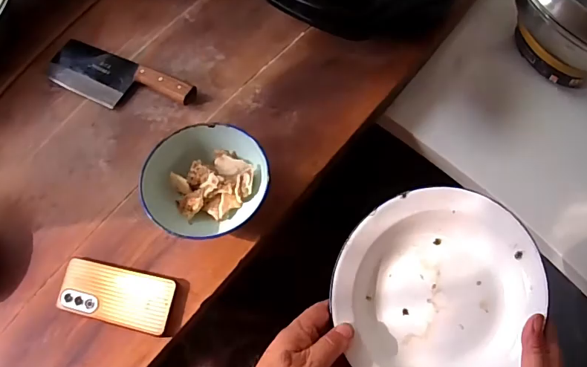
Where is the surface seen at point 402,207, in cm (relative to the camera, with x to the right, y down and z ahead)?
(10.0, 1.9, 40.9)

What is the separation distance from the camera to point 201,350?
3.999ft

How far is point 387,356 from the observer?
38.5 cm

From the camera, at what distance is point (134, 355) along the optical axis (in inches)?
20.64

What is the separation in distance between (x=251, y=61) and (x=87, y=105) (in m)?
0.275

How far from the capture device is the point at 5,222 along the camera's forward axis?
0.606m

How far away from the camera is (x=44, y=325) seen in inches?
21.15

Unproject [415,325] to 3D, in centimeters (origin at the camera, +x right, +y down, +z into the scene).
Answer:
(11.5, 12.5, 39.3)

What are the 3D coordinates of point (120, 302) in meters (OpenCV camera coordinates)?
(-0.224, 0.153, 0.550)

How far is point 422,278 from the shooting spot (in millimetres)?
405

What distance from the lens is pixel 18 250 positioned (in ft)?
1.925

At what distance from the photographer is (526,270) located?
1.200 ft

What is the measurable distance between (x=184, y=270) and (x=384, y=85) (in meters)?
0.407

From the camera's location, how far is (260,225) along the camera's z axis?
602mm

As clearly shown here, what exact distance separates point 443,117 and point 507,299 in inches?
17.19
